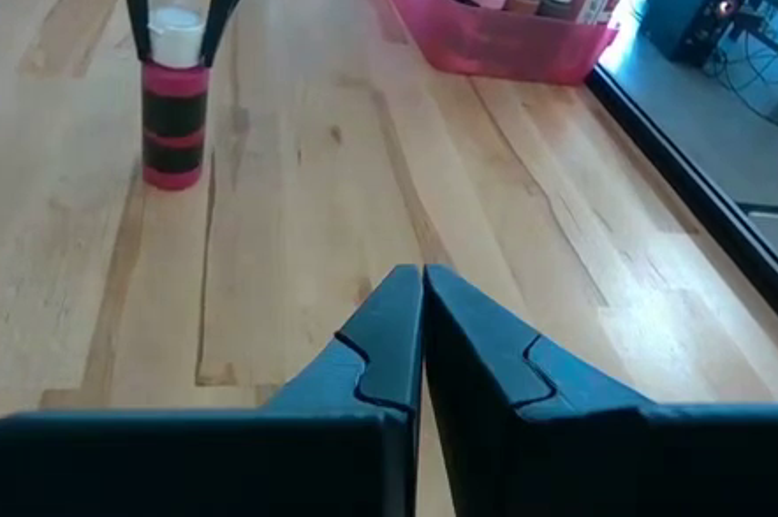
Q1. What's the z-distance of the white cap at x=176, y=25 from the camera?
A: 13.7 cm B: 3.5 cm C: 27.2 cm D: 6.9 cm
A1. C

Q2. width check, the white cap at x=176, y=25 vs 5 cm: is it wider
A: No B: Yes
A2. A

